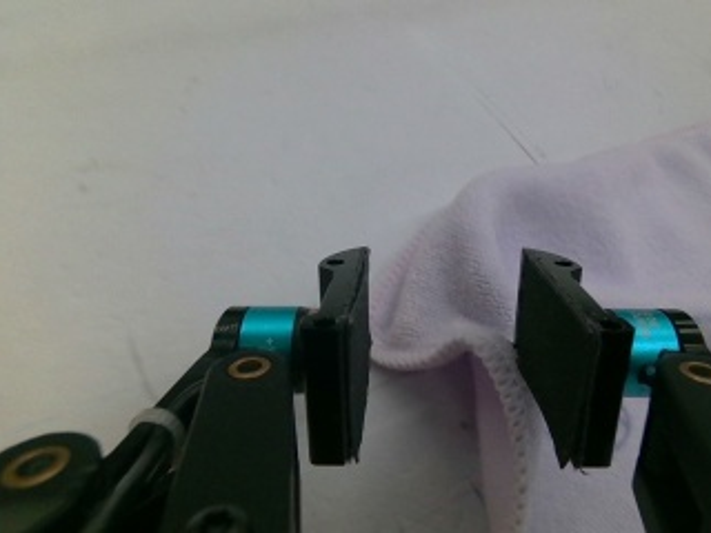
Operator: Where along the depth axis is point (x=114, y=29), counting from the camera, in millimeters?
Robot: It's about 208 mm away.
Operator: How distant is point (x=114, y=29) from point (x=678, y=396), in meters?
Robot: Best guess: 0.236 m.
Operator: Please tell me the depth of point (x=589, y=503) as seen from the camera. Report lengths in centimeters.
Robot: 11.0 cm.
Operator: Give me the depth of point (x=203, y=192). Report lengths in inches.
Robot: The depth is 6.3 in.
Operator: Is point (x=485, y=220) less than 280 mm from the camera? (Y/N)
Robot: Y
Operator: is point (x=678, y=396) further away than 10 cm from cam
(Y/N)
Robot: N
